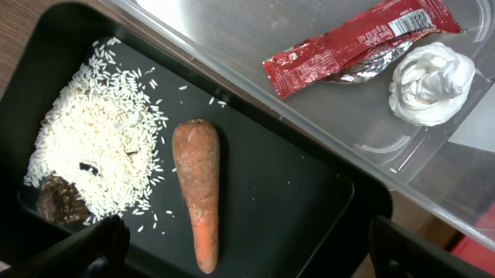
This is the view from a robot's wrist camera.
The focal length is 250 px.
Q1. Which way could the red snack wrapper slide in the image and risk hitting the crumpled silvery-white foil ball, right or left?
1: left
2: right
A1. 2

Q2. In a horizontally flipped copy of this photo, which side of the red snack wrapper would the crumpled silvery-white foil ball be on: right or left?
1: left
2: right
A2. 1

